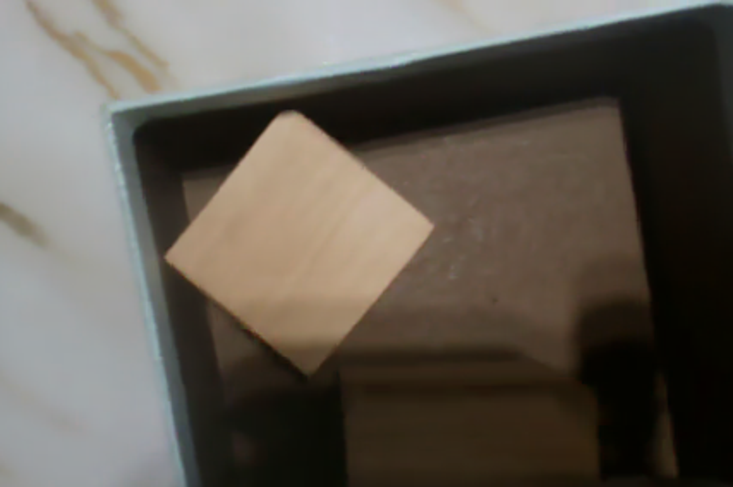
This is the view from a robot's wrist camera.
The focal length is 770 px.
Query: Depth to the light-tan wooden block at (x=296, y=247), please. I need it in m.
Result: 0.193 meters
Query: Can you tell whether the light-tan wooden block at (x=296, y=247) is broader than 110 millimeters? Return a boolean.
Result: false
